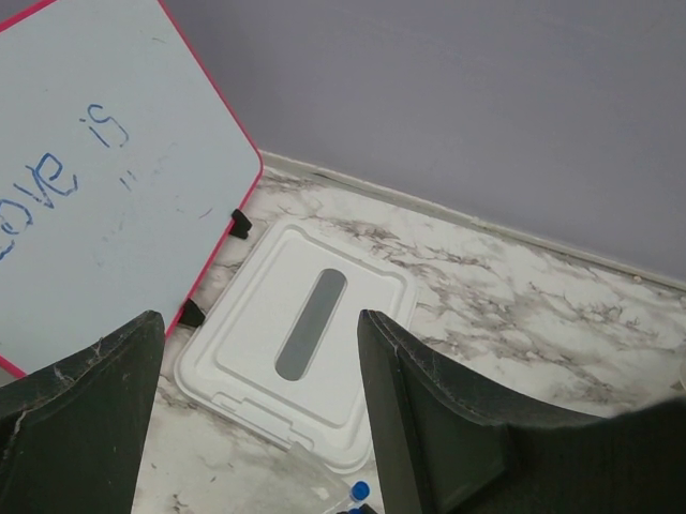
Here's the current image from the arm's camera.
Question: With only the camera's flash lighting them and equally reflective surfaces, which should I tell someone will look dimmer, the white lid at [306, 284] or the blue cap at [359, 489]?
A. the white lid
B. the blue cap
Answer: A

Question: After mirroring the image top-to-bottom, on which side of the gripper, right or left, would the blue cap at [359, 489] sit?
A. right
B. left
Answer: A

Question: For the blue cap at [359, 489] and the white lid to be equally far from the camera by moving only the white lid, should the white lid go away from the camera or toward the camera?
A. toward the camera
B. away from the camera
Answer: A

